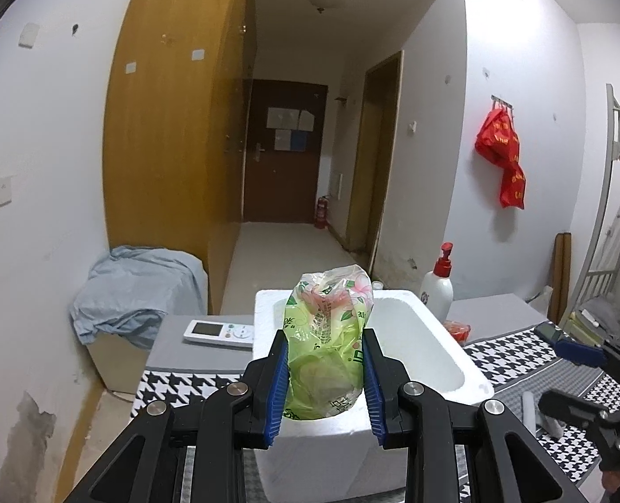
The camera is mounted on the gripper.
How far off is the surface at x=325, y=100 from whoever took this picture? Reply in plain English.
Roughly 342.1 cm.
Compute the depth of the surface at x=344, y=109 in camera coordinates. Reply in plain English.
It's roughly 317.2 cm from the lens.
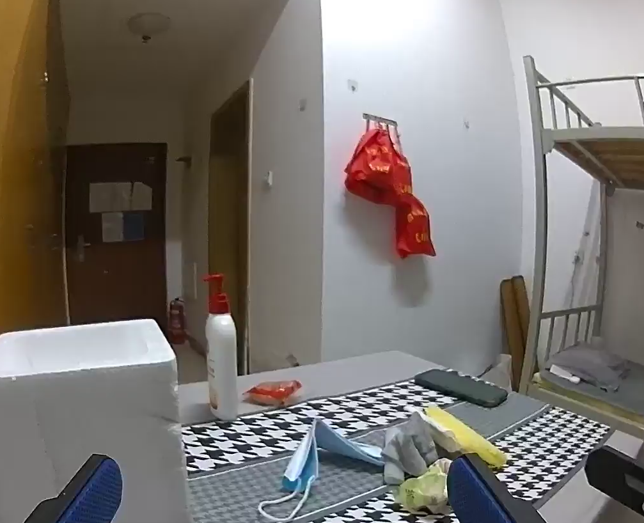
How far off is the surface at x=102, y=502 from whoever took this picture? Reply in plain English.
Roughly 7.8 cm.
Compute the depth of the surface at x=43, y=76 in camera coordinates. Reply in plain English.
It's roughly 161.4 cm from the lens.
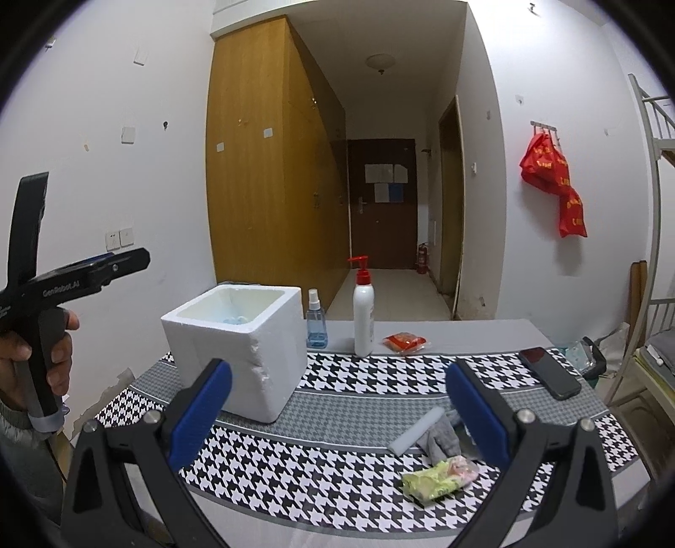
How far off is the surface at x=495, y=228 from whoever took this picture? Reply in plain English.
Roughly 133.2 cm.
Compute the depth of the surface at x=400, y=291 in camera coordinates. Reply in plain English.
It's roughly 310.7 cm from the lens.
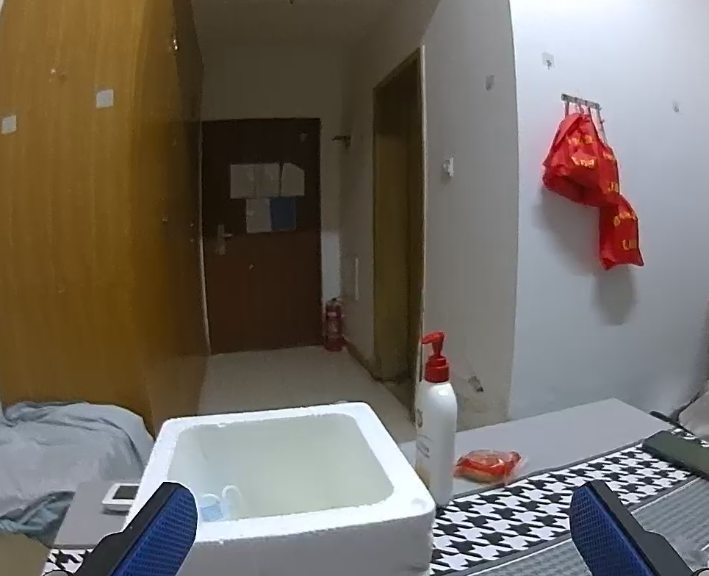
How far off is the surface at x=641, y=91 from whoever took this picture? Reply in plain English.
Roughly 157.7 cm.
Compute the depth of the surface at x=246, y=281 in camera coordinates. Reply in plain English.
It's roughly 389.1 cm from the lens.
